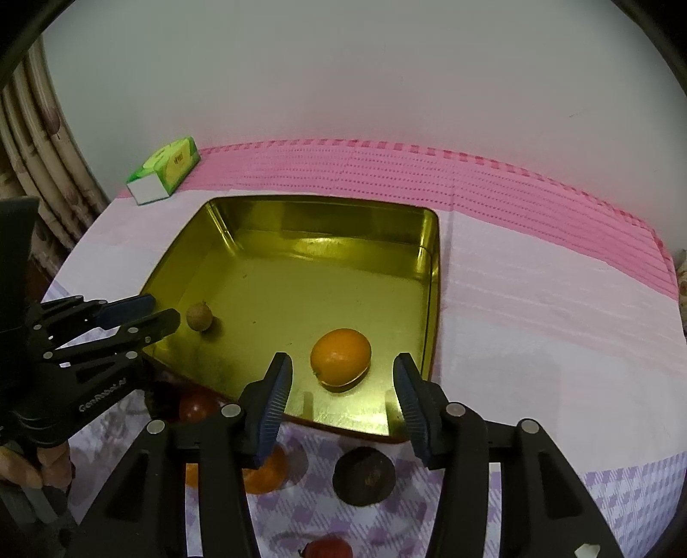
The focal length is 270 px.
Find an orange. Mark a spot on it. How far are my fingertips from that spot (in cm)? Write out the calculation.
Where the fingertips would meet: pixel (343, 364), depth ≈ 12.9 cm
Orange: pixel (339, 357), depth ≈ 16.2 cm
Forward = object depth − fingertip depth = 16.2 − 12.9 = 3.3 cm
Right of the fingertips ≈ -0.2 cm
Down from the fingertips ≈ 0.4 cm
Straight-line distance = √(forward² + right² + down²) = √(3.3² + (-0.2)² + 0.4²) = 3.3 cm
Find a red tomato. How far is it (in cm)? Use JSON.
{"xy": [199, 404], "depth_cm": 15.5}
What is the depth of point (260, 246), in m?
0.268
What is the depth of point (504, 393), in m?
0.160
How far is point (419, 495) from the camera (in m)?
0.125
